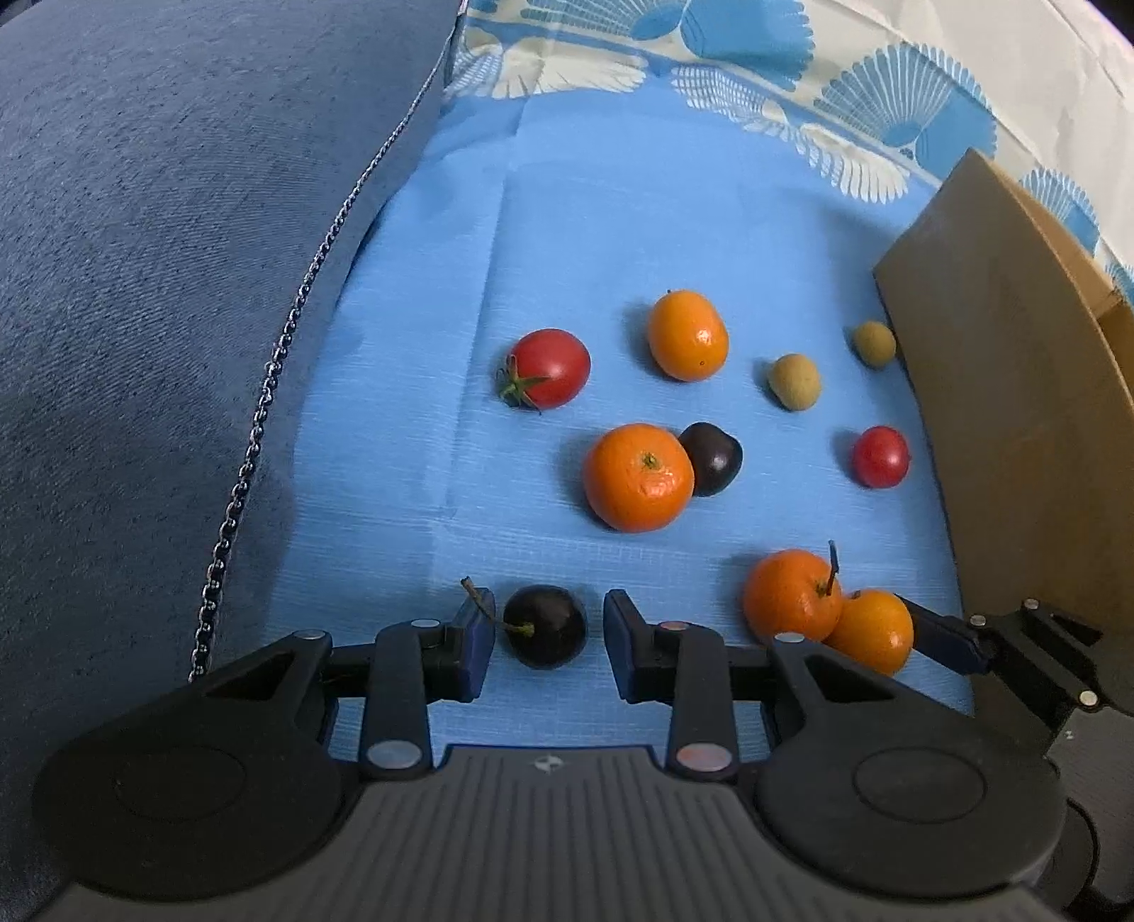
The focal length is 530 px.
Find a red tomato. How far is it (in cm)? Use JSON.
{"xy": [545, 372], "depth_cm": 19.8}
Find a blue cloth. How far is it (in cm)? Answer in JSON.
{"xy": [557, 209], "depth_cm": 27.2}
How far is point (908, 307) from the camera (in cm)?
28.2
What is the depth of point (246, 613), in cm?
14.5
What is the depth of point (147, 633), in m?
0.094
